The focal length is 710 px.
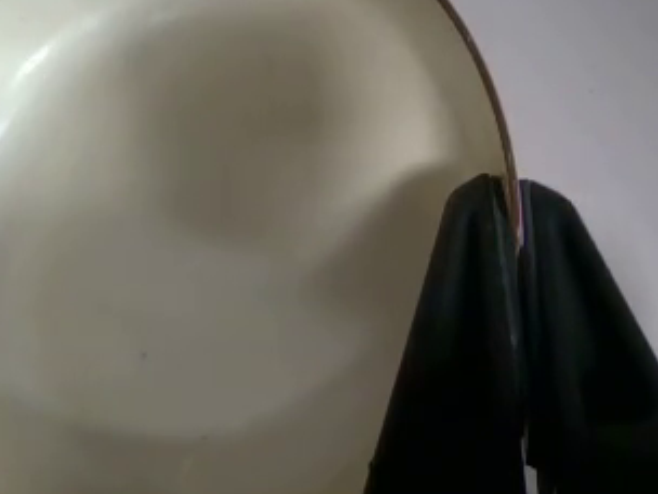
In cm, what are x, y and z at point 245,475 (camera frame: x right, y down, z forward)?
(-1.6, 4.7, 15.1)

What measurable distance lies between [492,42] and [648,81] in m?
0.039

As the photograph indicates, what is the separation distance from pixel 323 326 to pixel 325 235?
19mm

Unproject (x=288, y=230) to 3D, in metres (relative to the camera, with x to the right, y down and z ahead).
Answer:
(-0.008, -0.003, 0.154)

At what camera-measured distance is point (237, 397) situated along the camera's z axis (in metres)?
0.156

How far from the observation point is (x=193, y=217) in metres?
0.161

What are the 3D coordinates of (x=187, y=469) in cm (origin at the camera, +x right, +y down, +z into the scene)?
(-2.8, 4.5, 15.4)

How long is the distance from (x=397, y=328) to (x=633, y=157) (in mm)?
66

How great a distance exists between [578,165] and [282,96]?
2.67 inches

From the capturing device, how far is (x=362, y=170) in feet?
0.481

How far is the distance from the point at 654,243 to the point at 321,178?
7.3 cm

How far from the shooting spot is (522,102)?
0.164 metres

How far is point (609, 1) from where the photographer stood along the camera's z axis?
0.166 metres

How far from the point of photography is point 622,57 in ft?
0.526

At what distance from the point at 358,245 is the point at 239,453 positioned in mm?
49

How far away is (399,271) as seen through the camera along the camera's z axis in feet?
0.474

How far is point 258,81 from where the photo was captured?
15.3cm

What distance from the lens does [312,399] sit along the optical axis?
0.151m
